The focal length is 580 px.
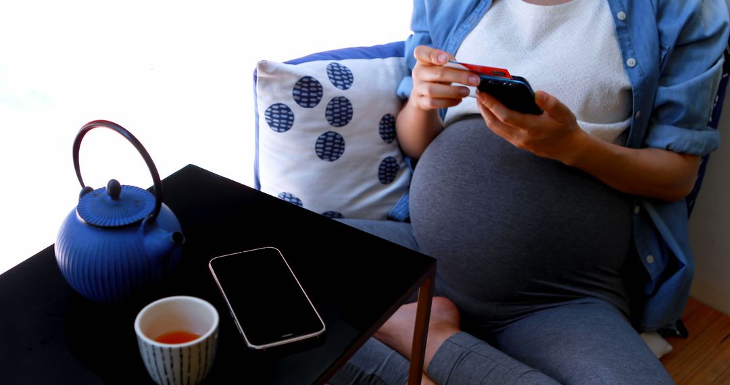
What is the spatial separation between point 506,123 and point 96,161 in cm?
89

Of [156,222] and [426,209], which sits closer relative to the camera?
[156,222]

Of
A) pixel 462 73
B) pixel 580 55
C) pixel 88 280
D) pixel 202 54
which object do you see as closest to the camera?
pixel 88 280

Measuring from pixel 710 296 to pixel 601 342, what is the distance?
71cm

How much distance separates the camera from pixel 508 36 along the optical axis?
1148mm

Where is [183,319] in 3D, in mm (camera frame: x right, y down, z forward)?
(-200, 140, 634)

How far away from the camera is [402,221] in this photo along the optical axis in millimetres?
1264

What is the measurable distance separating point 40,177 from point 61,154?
61 millimetres

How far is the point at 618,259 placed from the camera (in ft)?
3.55

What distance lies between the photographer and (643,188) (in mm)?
1058

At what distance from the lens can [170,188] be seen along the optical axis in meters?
1.00

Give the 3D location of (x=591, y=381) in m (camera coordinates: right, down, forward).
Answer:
(0.34, 0.28, 0.86)

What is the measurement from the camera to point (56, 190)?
3.99ft

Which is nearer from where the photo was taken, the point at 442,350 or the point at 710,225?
the point at 442,350

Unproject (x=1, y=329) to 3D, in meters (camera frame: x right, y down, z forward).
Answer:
(-0.44, 0.17, 0.70)

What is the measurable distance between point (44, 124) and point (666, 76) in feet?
3.97

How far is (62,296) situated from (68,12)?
607 mm

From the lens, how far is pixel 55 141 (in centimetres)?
117

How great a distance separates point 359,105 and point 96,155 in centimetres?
59

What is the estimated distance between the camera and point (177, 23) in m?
1.27

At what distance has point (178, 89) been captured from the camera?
4.38ft

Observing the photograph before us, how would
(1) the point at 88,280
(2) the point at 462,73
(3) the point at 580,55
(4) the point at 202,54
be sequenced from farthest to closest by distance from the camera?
(4) the point at 202,54, (3) the point at 580,55, (2) the point at 462,73, (1) the point at 88,280

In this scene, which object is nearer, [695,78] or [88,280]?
[88,280]
